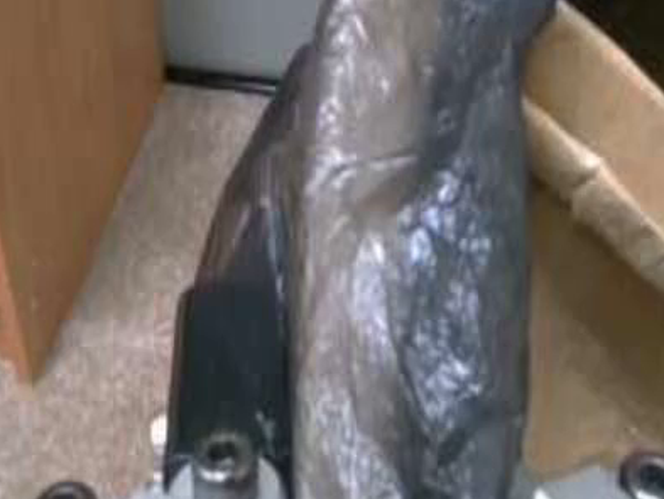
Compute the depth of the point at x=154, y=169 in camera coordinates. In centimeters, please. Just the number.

73.7

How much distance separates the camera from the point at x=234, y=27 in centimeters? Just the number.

78.7

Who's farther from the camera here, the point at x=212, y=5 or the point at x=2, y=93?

point at x=212, y=5

